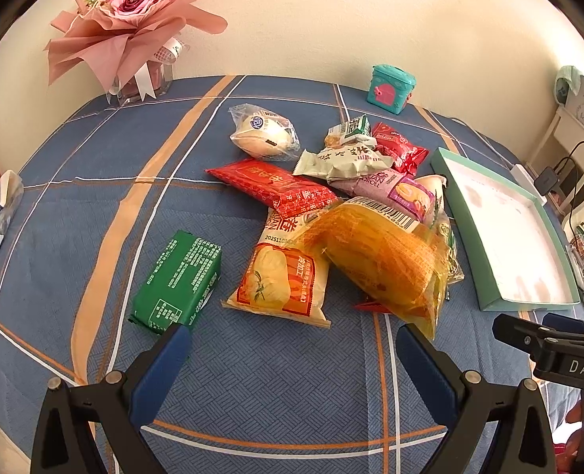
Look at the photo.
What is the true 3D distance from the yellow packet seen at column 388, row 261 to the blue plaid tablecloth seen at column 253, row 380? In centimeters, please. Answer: 10.7 cm
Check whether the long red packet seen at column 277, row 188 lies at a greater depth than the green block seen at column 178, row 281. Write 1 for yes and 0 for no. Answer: 1
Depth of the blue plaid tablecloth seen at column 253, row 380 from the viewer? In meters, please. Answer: 0.130 m
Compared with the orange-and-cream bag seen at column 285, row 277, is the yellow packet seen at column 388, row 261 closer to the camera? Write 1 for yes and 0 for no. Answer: 1
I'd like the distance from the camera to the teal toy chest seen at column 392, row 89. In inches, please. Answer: 14.3 in
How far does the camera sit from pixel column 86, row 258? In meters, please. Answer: 0.161 m
